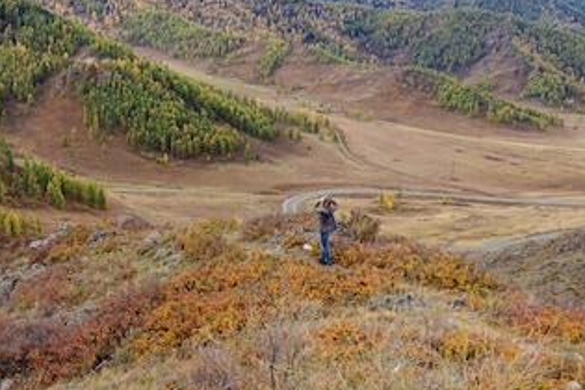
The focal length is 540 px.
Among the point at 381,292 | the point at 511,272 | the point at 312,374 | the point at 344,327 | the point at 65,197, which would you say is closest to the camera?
the point at 312,374

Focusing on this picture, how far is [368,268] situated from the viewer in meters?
14.1

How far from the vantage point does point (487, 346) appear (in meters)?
8.64

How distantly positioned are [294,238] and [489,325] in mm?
7741

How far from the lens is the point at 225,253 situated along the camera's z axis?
16.0 metres

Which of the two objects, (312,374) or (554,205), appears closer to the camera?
(312,374)

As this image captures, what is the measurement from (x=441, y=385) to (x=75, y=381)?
7045 millimetres

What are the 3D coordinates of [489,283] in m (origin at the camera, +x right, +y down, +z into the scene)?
(5.09, 2.32, 14.42)

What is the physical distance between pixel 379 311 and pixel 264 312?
7.77 ft

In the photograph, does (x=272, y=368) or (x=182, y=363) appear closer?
(x=272, y=368)

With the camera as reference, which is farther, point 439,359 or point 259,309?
point 259,309

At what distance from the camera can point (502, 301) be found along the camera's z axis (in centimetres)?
1247

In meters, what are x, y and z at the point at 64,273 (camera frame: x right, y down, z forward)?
(-7.59, 2.64, 17.55)

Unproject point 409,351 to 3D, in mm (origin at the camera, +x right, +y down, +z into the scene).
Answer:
(1709, 2332, 8090)

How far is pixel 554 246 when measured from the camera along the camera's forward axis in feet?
103

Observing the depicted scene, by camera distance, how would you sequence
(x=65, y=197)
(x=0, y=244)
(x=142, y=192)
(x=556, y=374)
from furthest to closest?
(x=142, y=192) > (x=65, y=197) > (x=0, y=244) > (x=556, y=374)

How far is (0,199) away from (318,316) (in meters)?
47.6

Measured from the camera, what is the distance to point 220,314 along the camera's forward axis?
37.2 feet

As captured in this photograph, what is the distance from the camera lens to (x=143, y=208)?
217ft

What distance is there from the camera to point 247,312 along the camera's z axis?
11.1 metres

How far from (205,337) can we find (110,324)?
2.78 m

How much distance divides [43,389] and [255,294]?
4.75 meters

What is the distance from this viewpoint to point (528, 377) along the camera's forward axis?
20.7 ft
